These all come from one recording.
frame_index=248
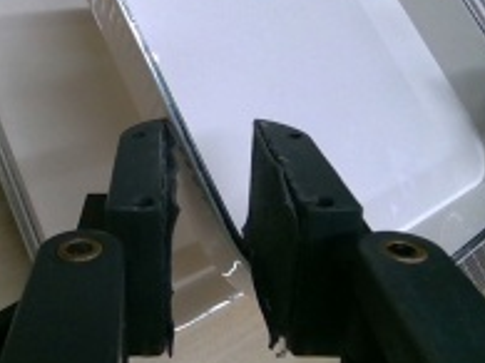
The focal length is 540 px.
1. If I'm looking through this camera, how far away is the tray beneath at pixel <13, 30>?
Approximately 17 centimetres
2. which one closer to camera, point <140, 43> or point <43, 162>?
Point <140, 43>
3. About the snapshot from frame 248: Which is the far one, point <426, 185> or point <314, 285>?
Point <426, 185>
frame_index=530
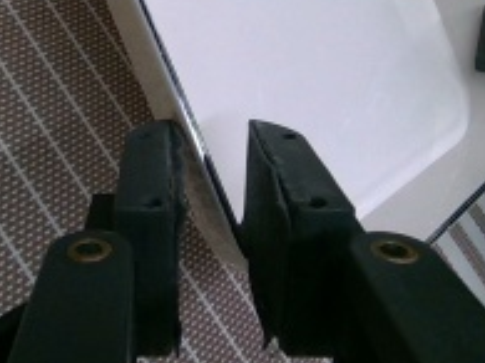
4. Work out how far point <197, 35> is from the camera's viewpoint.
Approximately 14 centimetres
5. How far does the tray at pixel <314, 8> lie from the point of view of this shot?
Approximately 17 centimetres
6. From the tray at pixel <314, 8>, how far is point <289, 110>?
Approximately 4 centimetres
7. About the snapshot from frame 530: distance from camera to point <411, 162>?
Approximately 20 centimetres
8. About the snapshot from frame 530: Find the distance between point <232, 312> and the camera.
Approximately 16 centimetres
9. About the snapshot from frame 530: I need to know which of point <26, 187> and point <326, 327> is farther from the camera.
Point <26, 187>
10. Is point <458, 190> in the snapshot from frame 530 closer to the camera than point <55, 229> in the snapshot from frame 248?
No
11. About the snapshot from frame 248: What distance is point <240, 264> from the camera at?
Approximately 10 centimetres
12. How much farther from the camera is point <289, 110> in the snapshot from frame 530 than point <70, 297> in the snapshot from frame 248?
10 centimetres
